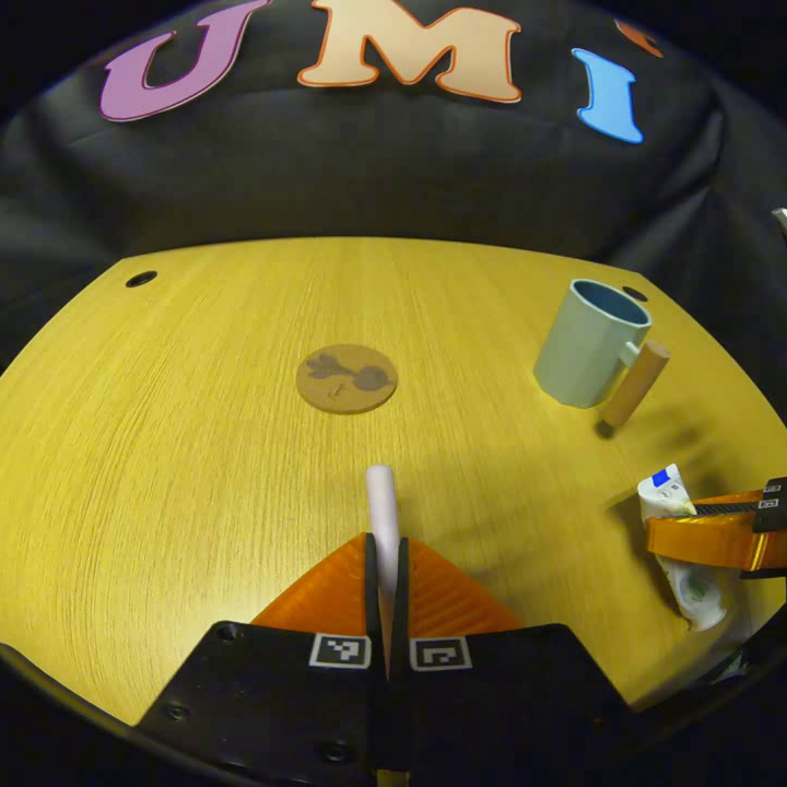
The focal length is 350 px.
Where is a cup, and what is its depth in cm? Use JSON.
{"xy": [603, 324], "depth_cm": 18.8}
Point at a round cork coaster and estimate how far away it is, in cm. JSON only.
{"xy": [345, 375], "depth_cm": 25.5}
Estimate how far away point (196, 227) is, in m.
0.458
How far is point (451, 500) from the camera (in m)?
0.193
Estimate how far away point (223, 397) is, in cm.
23.7
